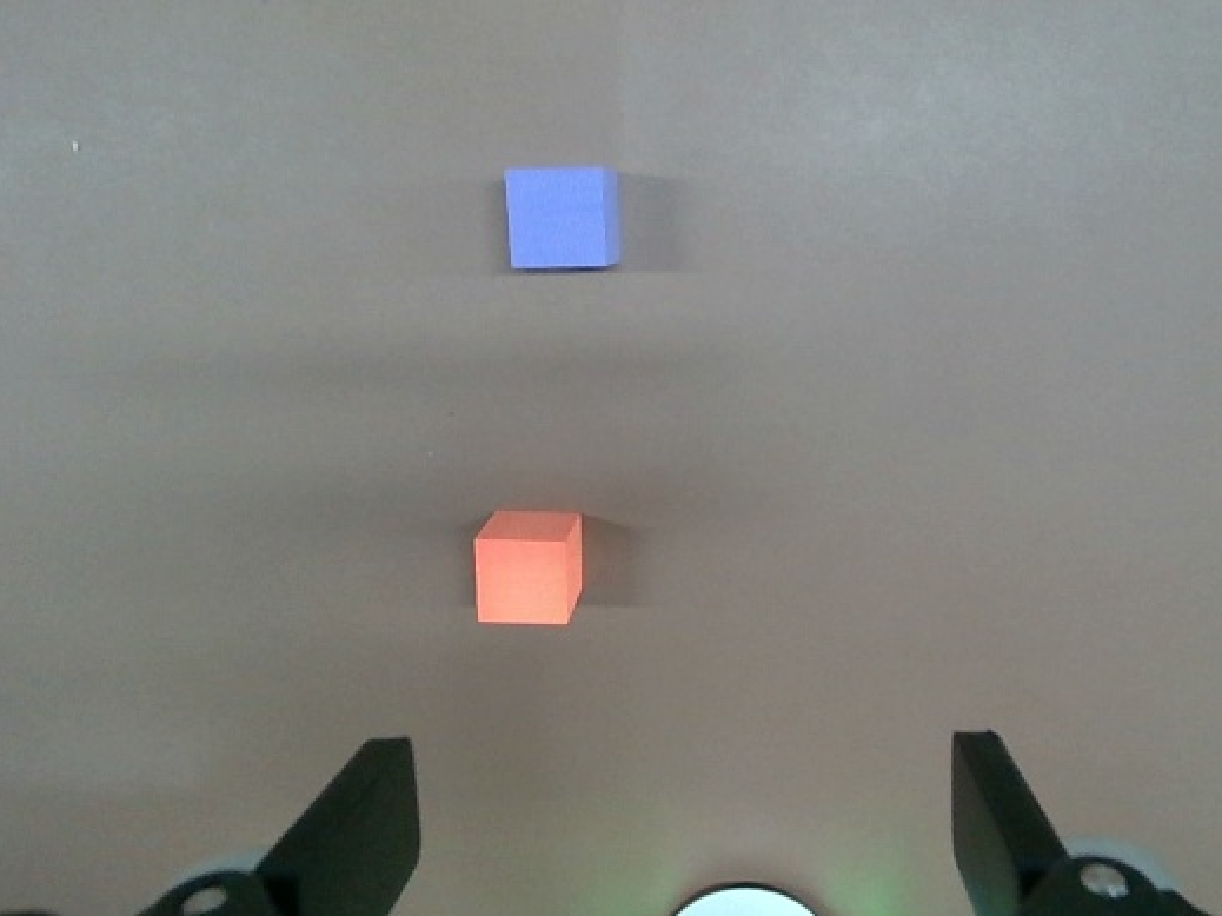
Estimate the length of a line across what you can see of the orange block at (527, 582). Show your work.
Physical span ~ 7.8 cm
Edges: (527, 512), (527, 622)
Span in the image = 622 - 512 = 110 px
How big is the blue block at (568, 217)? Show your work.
Physical span ~ 6.6 cm
Edges: (509, 217), (618, 217)
Span in the image = 618 - 509 = 109 px
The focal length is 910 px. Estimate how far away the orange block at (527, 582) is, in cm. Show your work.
Depth = focal length * physical span / span in the image = 910 * 7.8 / 110 = 64.5 cm
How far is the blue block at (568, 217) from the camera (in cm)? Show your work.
Depth = focal length * physical span / span in the image = 910 * 6.6 / 109 = 55.1 cm
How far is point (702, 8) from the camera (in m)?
0.583
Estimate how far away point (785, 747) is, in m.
0.701
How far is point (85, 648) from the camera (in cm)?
69.6
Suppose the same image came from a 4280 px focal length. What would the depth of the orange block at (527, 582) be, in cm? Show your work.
Depth = focal length * physical span / span in the image = 4280 * 7.8 / 110 = 303.5 cm
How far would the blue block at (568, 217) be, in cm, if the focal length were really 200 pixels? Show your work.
Depth = focal length * physical span / span in the image = 200 * 6.6 / 109 = 12.1 cm
